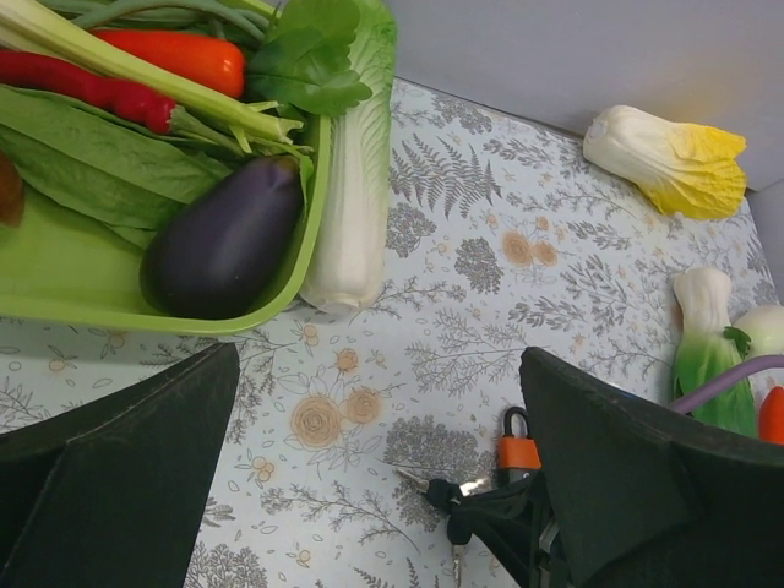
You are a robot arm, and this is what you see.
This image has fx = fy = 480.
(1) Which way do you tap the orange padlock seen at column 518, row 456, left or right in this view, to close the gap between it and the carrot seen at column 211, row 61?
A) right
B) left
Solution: B)
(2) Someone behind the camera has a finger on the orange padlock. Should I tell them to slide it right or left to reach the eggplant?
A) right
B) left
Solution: B)
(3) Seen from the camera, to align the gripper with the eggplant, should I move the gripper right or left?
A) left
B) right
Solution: A)
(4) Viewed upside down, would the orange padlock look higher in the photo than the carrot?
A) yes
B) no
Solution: A)
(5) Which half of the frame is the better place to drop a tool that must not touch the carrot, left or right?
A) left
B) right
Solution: B)
